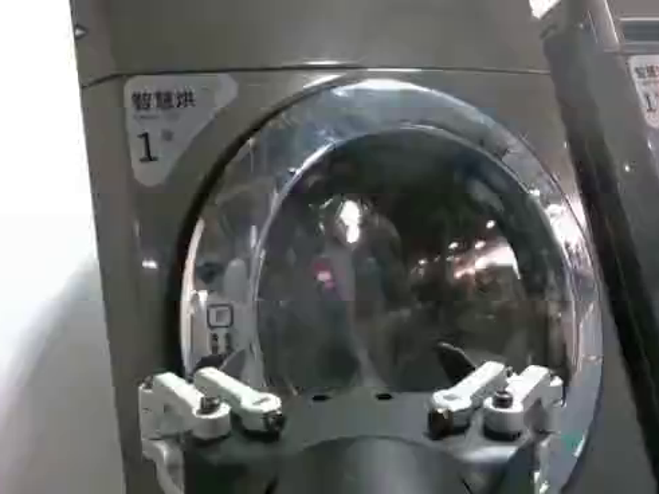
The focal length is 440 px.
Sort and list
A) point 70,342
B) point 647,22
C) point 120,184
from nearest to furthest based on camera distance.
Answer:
point 120,184 < point 647,22 < point 70,342

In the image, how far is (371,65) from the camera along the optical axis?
0.58m

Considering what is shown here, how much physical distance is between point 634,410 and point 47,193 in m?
1.41

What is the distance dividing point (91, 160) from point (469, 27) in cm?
54.4

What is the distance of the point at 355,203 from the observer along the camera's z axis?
554mm

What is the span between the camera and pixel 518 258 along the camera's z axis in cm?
58.5

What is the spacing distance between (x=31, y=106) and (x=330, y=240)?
120.8 centimetres

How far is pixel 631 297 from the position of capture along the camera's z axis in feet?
2.11

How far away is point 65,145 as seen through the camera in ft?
4.19

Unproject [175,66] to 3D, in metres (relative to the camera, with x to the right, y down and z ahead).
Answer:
(-0.173, -0.202, 0.492)

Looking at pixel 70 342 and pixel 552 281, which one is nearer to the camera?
pixel 552 281

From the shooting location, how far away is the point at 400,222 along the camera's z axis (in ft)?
1.90

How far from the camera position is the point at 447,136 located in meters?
0.57

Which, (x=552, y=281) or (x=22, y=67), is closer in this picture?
(x=552, y=281)

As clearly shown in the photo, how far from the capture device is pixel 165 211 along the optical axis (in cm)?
45.9

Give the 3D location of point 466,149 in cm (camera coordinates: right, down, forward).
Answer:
(17.7, -12.6, 57.6)

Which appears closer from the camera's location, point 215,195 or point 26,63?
point 215,195

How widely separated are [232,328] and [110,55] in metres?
0.33

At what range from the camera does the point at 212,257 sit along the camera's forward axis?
0.45 m

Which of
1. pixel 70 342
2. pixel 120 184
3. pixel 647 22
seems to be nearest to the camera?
pixel 120 184

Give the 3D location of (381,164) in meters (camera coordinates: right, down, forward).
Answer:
(0.065, -0.103, 0.554)

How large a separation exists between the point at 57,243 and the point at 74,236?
47 millimetres

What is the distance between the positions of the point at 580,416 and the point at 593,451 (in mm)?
54
